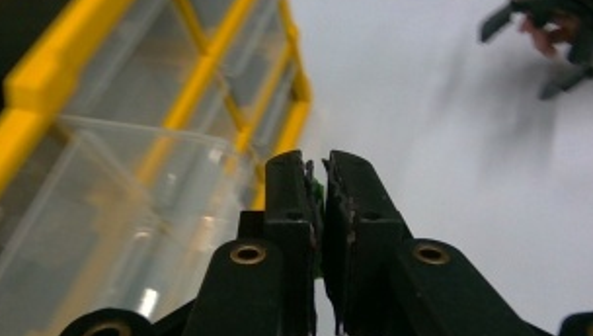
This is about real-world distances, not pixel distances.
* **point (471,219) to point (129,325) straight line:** 432mm.
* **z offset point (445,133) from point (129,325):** 439mm.
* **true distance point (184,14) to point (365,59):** 344mm.
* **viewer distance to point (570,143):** 468mm.
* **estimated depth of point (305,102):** 525mm.
